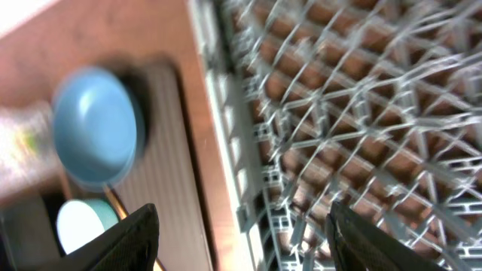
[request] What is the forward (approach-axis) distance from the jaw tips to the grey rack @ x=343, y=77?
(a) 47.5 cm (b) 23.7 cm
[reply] b
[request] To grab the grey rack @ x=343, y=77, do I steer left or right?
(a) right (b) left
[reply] a
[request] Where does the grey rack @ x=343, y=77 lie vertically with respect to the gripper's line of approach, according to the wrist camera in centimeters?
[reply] 0.9 cm up.
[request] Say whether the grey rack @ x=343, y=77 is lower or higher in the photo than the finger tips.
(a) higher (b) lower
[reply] a
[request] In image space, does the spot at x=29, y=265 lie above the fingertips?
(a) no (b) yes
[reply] a
